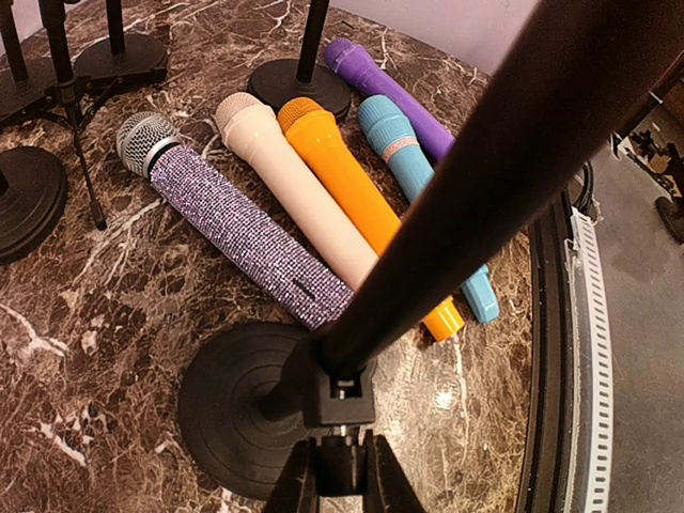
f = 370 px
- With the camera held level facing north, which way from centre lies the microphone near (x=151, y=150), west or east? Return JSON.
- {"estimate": "west"}
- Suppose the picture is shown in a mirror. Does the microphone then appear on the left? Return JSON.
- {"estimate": "no"}
